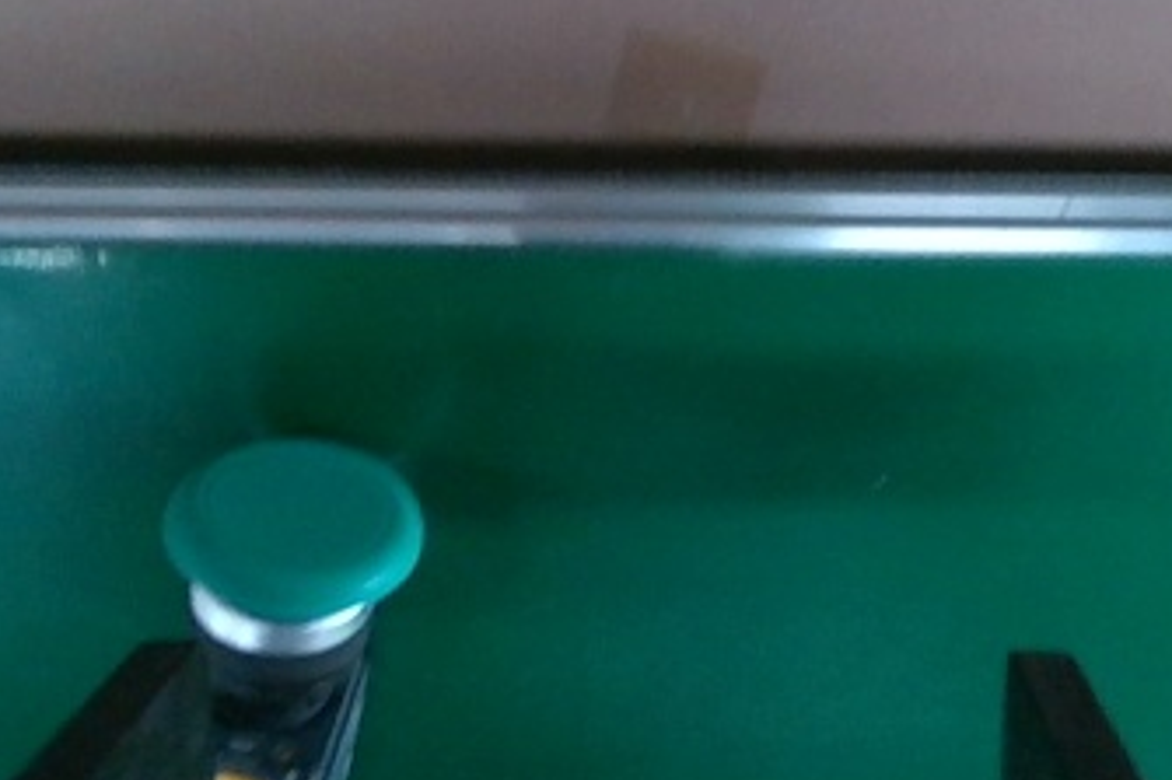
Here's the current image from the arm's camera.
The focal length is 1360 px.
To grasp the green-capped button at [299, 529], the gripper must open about 39 mm.
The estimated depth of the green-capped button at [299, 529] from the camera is 209 mm.
